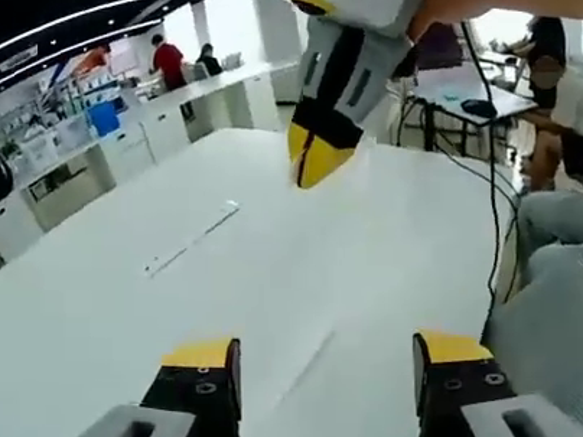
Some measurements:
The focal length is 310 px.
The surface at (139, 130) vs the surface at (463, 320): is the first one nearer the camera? no
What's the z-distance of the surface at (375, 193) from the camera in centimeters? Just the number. 66.8
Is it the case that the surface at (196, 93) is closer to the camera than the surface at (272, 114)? yes
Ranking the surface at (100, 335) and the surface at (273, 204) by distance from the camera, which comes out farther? surface at (273, 204)
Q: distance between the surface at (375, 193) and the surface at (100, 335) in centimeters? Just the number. 64.5
